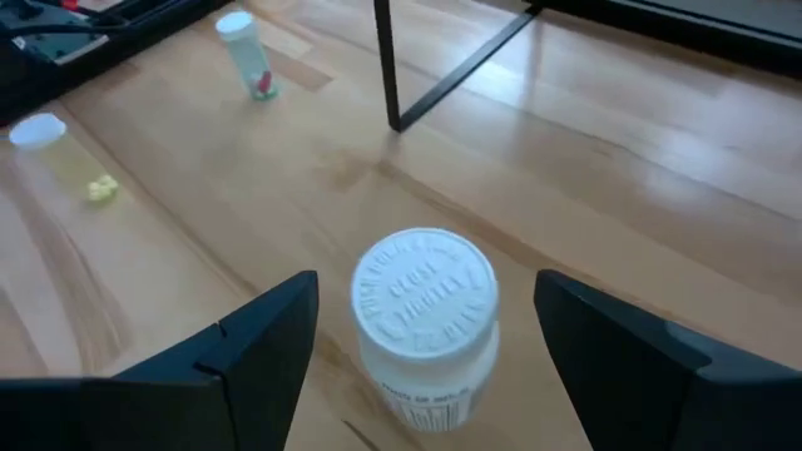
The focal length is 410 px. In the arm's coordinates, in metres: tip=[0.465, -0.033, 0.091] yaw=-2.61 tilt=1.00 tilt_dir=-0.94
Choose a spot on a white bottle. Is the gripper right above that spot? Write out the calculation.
White bottle: pixel (426, 320)
Going straight down, the gripper lands at: (439, 303)
Gap right in the image ≈ -0.004 m
Gap up in the image ≈ -0.005 m
Image right, in the arm's axes = (cos(yaw), sin(yaw)) = (cos(-2.61), sin(-2.61)) = (-0.862, -0.507)
Image up, in the arm's axes = (-sin(yaw), cos(yaw)) = (0.507, -0.862)
Move = gap right × image right + gap up × image up = -0.004 × (-0.862, -0.507) + (-0.005) × (0.507, -0.862) = (0.001, 0.006) m
Goal = tip + move = (0.465, -0.033) + (0.001, 0.006) = (0.466, -0.027) m
Distance to move = √(0.001² + 0.006²) = 0.006 m
Lined up (within 0.02 m)? 0.006 < 0.02, so yes
